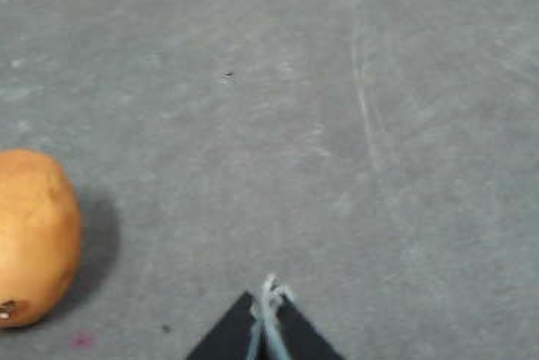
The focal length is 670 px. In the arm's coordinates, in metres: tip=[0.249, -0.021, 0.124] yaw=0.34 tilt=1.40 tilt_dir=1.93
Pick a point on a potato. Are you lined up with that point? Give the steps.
Potato: at (14, 237)
Where the gripper would land if lowered straight down: below the picture
Gap right in the picture: about -0.115 m
Gap up in the picture: about 0.128 m
Picture right, in the arm's axes = (cos(yaw), sin(yaw)) = (cos(0.34), sin(0.34)) = (0.943, 0.333)
Picture up, in the arm's axes = (-sin(yaw), cos(yaw)) = (-0.333, 0.943)
Move = gap right * picture right + gap up * picture up = -0.115 * (0.943, 0.333) + 0.128 * (-0.333, 0.943) = (-0.151, 0.082) m
Target = tip + move = (0.249, -0.021) + (-0.151, 0.082) = (0.098, 0.061) m
Length of the move = sqrt((-0.151)^2 + 0.082^2) = 0.172 m
Lined up (within 0.02 m)? 0.172 >= 0.02, so no
